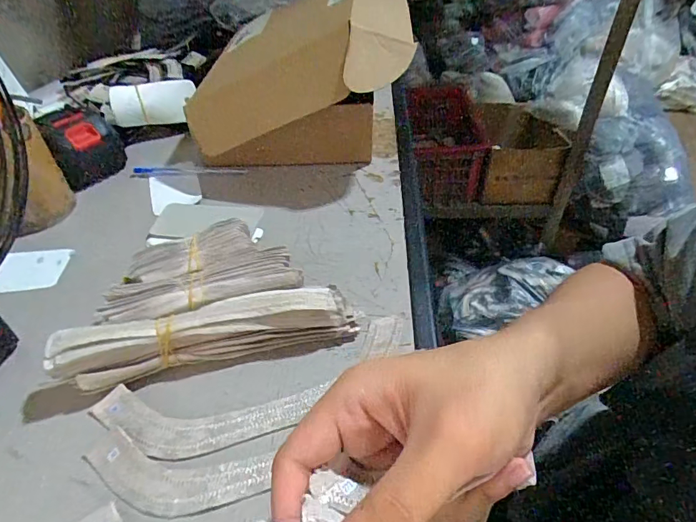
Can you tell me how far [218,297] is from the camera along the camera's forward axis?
1.061 feet

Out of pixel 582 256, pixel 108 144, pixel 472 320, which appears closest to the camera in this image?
pixel 108 144

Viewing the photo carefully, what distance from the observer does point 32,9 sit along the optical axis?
731 millimetres

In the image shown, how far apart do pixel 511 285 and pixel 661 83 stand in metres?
1.391

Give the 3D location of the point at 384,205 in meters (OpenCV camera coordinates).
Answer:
(0.038, -0.057, 0.456)

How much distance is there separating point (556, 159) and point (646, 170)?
0.262m

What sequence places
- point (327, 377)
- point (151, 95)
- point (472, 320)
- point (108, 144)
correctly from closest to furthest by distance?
point (327, 377) → point (108, 144) → point (151, 95) → point (472, 320)

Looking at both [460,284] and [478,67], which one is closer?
[460,284]

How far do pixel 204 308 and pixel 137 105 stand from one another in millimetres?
369

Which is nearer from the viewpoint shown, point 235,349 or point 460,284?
point 235,349

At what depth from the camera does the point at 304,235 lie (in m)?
0.421

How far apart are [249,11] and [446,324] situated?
754 millimetres

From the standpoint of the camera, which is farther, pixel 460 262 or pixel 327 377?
pixel 460 262

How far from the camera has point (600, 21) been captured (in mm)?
1784

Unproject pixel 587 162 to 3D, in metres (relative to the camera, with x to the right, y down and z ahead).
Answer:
(0.629, -0.258, 1.158)

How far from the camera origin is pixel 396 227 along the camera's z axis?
42.7 cm

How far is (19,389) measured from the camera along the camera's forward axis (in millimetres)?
307

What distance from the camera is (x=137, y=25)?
30.18 inches

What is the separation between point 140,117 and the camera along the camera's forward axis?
0.560 m

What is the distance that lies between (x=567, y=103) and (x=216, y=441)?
1163mm

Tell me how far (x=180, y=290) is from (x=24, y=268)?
18.7cm

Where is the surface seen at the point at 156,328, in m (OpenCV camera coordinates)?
(-0.130, 0.046, 0.299)

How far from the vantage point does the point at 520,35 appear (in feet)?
6.444
